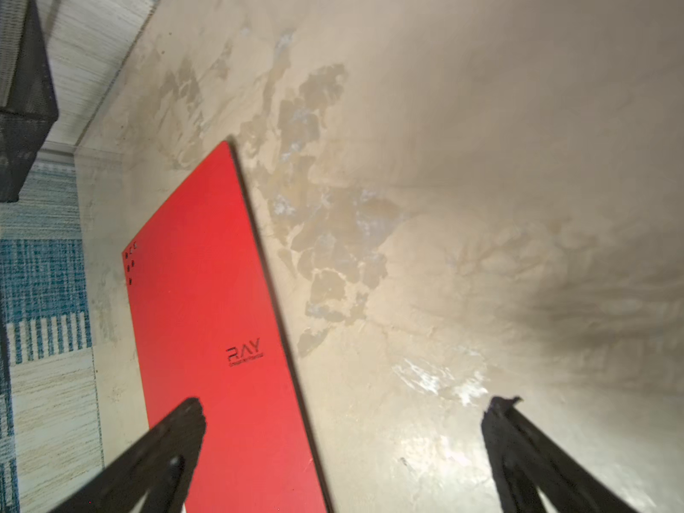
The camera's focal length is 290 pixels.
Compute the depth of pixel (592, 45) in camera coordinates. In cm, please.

10.1 cm

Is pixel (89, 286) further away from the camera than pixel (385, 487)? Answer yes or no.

yes

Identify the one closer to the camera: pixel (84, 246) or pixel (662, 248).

pixel (662, 248)

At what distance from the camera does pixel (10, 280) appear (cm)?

52.4 cm

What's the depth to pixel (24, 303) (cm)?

53.4 cm

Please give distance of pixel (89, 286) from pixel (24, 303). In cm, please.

12.3 cm

